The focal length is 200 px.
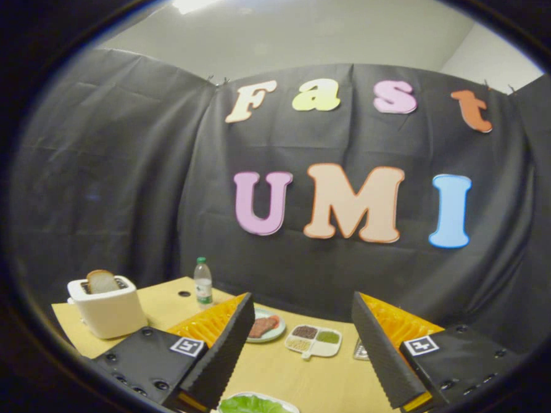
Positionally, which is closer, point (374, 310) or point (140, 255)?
point (374, 310)

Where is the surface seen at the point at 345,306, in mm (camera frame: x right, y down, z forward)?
(251, 430, 638)

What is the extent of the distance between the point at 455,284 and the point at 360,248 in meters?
0.392

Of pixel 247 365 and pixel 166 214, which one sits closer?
pixel 247 365

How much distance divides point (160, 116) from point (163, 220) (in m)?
0.658

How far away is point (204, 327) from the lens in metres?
0.086

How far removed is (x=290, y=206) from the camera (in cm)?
76.4

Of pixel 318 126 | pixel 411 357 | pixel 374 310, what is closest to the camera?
pixel 411 357

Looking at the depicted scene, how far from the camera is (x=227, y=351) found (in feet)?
0.244

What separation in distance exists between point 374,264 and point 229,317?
2.073ft

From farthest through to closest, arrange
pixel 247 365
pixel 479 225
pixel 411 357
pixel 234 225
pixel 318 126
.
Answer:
pixel 234 225 → pixel 318 126 → pixel 479 225 → pixel 247 365 → pixel 411 357

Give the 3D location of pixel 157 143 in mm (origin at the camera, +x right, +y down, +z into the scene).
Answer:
(-645, -384, 897)

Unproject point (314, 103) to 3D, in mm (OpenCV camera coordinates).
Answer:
(146, -505, 747)

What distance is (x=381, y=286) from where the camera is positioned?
0.579 meters

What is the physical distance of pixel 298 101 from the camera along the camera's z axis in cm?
78.7

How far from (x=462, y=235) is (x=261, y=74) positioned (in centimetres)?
131.4

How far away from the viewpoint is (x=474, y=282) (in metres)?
0.385

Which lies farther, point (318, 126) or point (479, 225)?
point (318, 126)

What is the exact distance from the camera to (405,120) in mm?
565

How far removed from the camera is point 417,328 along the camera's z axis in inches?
2.60

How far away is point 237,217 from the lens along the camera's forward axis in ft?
2.887

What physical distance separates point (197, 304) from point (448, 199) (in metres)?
1.003

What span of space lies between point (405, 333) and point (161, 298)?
2.773 ft
